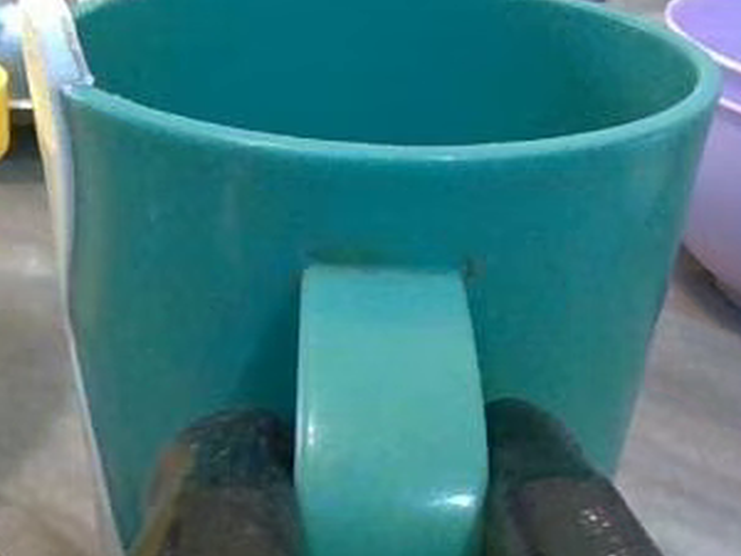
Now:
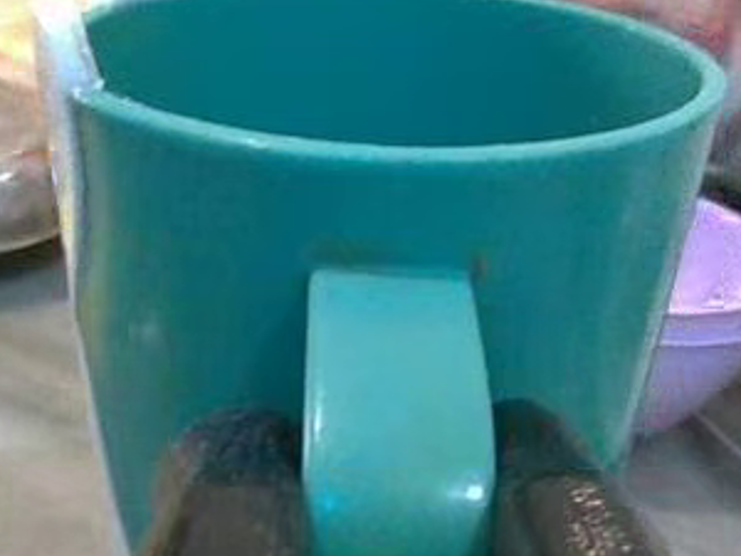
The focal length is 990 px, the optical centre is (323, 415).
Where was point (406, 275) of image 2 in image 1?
moved
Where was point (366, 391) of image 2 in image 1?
moved
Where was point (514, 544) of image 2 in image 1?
on the gripper
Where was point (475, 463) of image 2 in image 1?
moved
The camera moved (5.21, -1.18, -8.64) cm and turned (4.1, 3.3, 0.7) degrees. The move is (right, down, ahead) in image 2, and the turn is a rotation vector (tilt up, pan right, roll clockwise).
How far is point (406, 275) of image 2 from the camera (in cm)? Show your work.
Match in image 1: it moved, so can't triangulate
Depth by eye ~ 9.4 cm
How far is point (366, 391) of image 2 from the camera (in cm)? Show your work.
Match in image 1: it moved, so can't triangulate
Depth by eye ~ 7.9 cm
